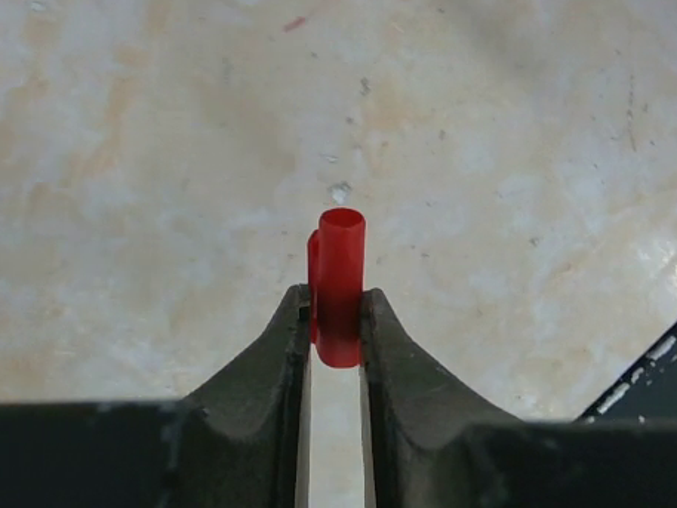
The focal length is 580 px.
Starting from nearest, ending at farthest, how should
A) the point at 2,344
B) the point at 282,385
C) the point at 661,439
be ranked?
the point at 661,439
the point at 282,385
the point at 2,344

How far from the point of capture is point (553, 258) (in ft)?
0.849

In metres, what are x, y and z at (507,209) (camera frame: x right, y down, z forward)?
(0.073, -0.019, 0.249)

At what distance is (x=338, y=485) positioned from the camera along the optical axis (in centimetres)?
27.3

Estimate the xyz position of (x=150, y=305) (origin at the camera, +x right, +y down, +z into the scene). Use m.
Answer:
(-0.076, 0.021, 0.235)

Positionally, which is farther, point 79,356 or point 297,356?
point 79,356

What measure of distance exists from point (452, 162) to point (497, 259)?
0.049 meters

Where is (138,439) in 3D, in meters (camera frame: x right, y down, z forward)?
(-0.011, 0.011, 0.033)

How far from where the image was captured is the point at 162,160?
0.722 ft

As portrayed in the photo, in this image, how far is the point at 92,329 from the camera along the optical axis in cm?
23.4

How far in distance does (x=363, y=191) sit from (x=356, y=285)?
0.343 ft

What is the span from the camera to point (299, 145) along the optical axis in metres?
0.227

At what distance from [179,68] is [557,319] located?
196 millimetres

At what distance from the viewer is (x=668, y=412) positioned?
290 millimetres

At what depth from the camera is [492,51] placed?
0.751 feet

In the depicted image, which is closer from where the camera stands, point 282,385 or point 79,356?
point 282,385

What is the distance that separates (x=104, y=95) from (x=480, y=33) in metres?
0.147

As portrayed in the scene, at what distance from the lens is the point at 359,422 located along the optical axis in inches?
10.45

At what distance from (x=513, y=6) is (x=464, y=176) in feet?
0.230

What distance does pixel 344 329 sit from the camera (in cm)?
14.1

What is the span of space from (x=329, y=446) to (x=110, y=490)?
0.808 ft

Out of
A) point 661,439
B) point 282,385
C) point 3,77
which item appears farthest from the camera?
point 3,77
